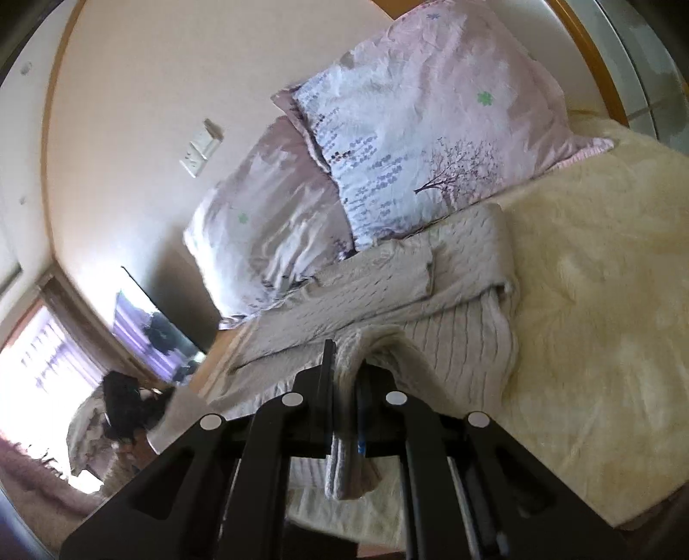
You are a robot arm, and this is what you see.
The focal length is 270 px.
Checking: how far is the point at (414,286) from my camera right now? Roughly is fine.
0.28 m.
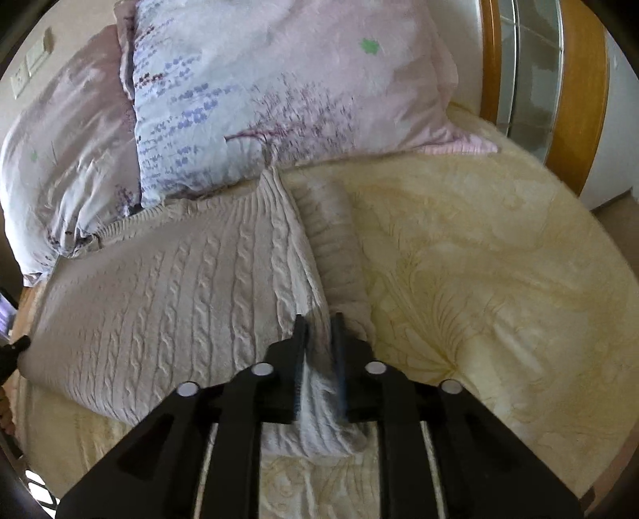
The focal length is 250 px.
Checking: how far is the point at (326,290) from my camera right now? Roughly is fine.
0.15 m.
